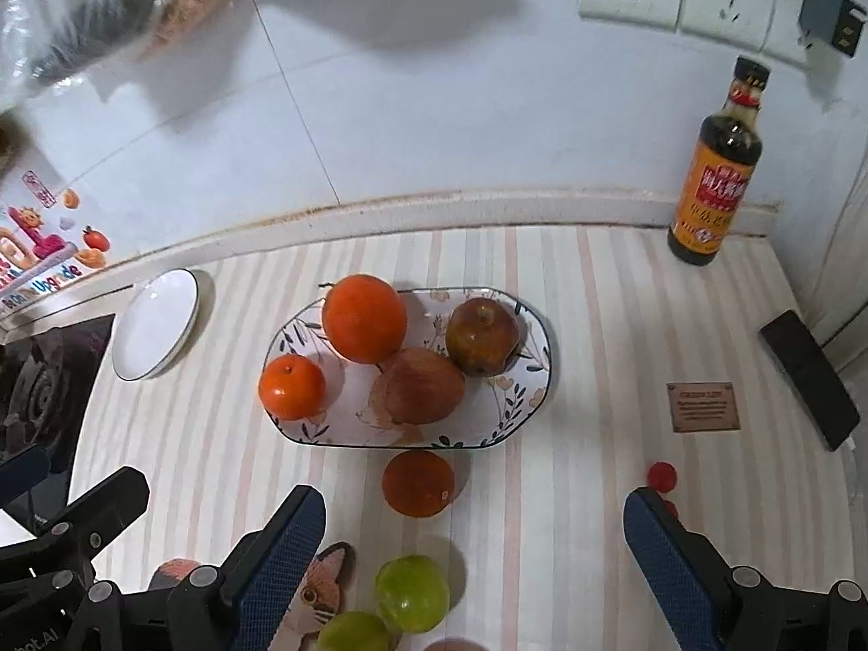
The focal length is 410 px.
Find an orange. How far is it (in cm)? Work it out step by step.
Location: (362, 314)
Endpoints: (349, 359), (379, 279)
Size in pixels = √((379 - 349)² + (359 - 279)²) = 85 px
Actual size ≈ 7.3 cm
Depth = focal length × actual size / size in pixels = 410 × 7.3 / 85 = 35.2 cm
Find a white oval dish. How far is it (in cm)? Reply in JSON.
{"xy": [155, 324], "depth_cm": 44.7}
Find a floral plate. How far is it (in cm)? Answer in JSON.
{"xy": [495, 404], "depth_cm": 35.2}
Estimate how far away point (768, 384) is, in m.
0.341
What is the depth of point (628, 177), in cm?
38.9
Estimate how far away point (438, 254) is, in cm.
44.2
